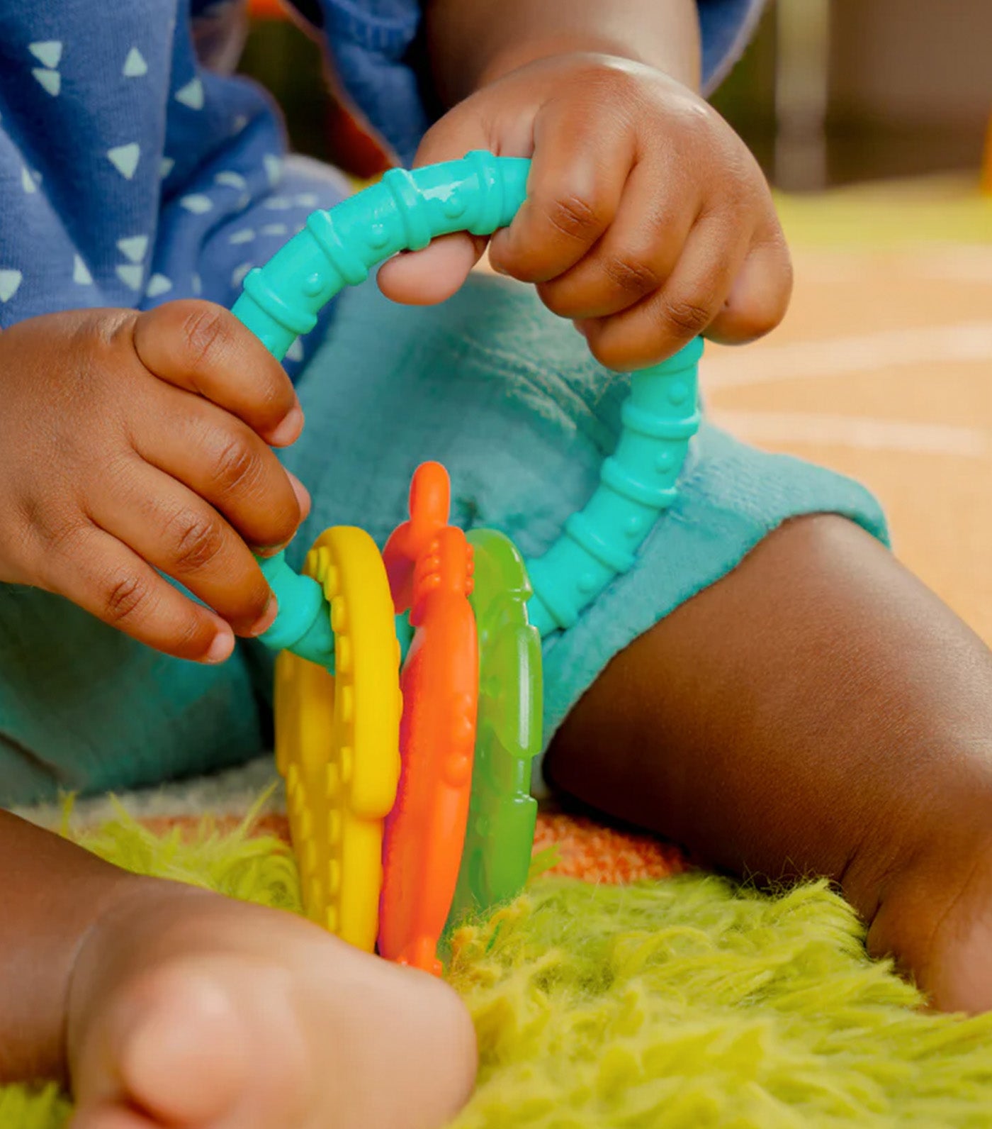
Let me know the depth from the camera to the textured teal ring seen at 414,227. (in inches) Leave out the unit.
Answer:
12.8
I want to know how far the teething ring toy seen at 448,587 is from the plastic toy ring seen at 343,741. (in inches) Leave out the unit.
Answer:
1.1
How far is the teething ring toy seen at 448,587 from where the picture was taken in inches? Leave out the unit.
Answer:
12.5
